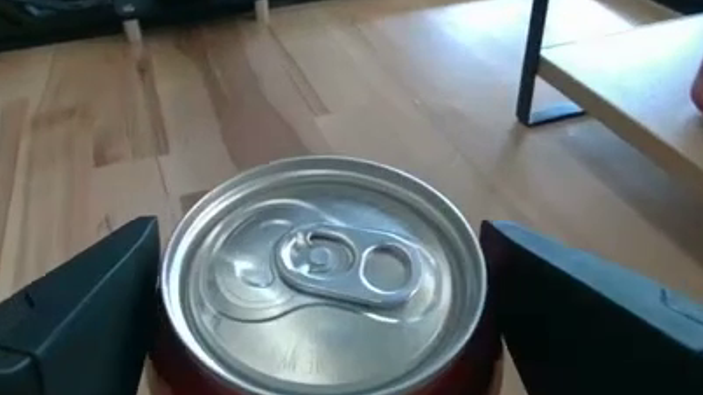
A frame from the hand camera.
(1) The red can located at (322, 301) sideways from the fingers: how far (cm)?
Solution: left 0.4 centimeters
